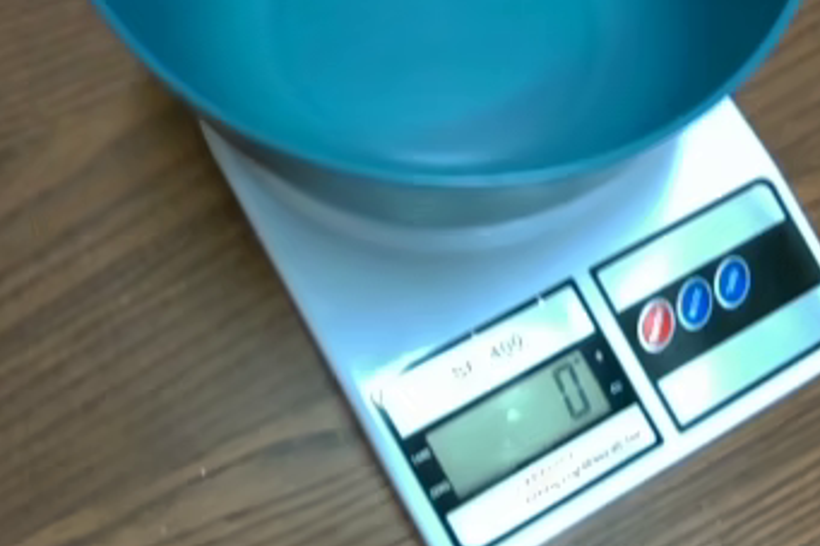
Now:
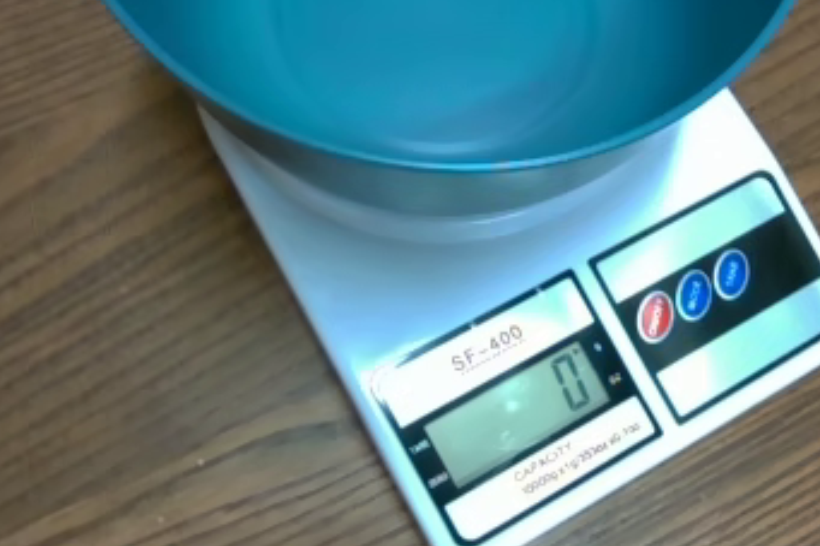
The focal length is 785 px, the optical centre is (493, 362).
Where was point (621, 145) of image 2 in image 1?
[622, 156]
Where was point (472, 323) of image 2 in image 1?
[473, 332]
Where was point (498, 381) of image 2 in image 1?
[500, 390]
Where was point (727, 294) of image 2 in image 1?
[728, 302]
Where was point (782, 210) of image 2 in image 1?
[783, 217]
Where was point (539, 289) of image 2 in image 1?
[540, 298]
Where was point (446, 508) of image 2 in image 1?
[447, 517]
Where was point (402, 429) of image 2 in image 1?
[404, 438]
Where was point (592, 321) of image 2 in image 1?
[593, 329]
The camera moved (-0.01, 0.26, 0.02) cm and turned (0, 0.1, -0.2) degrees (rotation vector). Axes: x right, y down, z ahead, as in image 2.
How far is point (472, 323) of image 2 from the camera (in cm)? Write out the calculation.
Same point in image 1: (473, 332)
Lens distortion: small
Corrected for the turn = (473, 332) rotated by (0, -0.1, 0.2) degrees = (472, 332)
Disparity in y = 332 - 323 = 9 px, too small to triangulate
Depth by eye ≈ 22.5 cm
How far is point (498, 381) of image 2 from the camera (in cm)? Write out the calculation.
Same point in image 1: (500, 390)
Lens distortion: small
Corrected for the turn = (500, 390) rotated by (0, -0.1, 0.2) degrees = (499, 390)
Disparity in y = 390 - 381 = 9 px, too small to triangulate
Depth by eye ≈ 22.4 cm
